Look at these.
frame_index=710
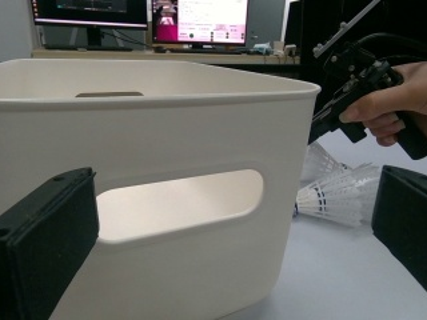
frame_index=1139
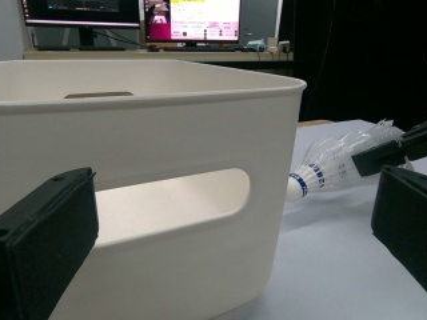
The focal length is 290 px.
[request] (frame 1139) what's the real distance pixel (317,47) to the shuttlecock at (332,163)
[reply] ~1363 millimeters.
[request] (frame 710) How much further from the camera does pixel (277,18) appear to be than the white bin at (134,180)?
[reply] ~2823 millimeters.
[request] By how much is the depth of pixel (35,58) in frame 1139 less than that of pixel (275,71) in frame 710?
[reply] 402 millimeters.
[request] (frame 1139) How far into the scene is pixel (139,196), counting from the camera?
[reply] ~320 millimeters.
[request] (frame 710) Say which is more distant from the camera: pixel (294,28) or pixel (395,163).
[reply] Pixel (294,28).
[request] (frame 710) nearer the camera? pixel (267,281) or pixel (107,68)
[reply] Pixel (267,281).
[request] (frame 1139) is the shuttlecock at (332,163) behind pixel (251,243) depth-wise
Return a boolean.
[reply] True
